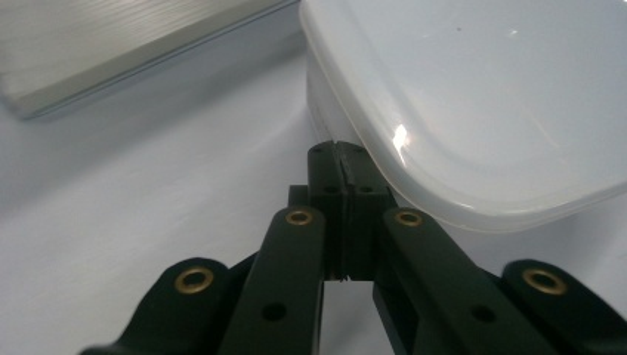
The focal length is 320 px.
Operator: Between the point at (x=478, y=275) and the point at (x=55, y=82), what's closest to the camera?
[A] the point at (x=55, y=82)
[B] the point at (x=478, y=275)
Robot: [B] the point at (x=478, y=275)
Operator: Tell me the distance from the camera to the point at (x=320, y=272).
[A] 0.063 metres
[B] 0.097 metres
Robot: [A] 0.063 metres
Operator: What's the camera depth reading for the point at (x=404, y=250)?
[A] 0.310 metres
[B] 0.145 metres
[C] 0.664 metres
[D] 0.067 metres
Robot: [D] 0.067 metres
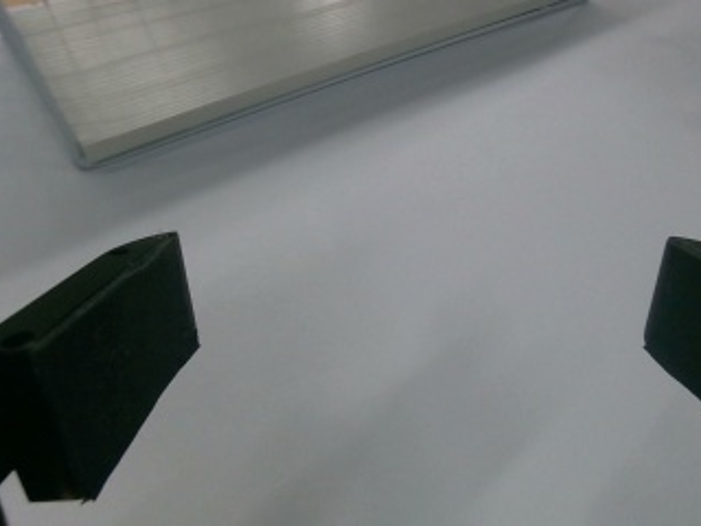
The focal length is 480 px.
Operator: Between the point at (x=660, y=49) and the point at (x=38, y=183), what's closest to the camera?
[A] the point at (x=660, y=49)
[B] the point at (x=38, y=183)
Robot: [B] the point at (x=38, y=183)
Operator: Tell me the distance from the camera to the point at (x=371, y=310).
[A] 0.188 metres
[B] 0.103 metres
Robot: [A] 0.188 metres
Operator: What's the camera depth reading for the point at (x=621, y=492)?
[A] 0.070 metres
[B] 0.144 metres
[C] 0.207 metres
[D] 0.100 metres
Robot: [B] 0.144 metres
